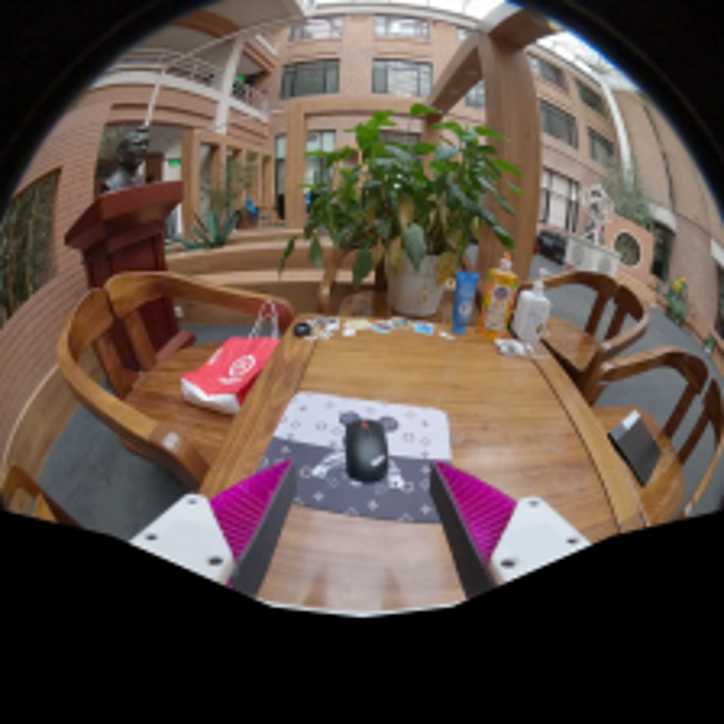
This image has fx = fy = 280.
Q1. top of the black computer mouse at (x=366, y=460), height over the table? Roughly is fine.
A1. 0.03 meters

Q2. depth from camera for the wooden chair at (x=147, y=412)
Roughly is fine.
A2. 0.63 meters

